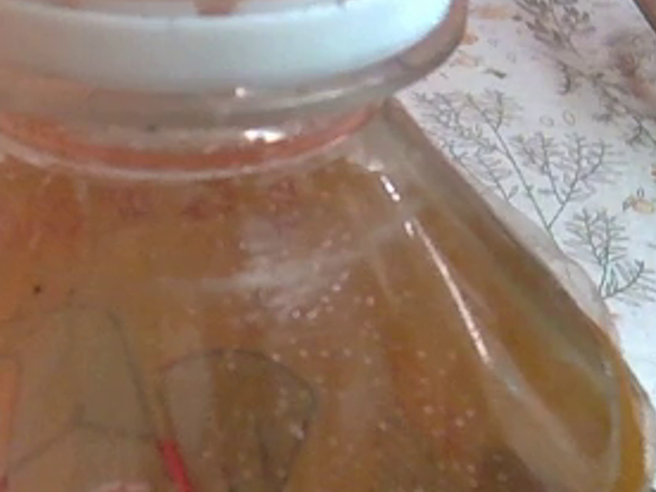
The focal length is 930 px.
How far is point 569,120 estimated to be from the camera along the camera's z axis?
15.76 inches

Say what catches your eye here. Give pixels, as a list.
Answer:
- amber bottle (184, 407)

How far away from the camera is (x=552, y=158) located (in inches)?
14.69

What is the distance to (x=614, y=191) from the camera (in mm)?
359

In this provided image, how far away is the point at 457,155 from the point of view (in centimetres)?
36.6

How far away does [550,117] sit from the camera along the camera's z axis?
400mm
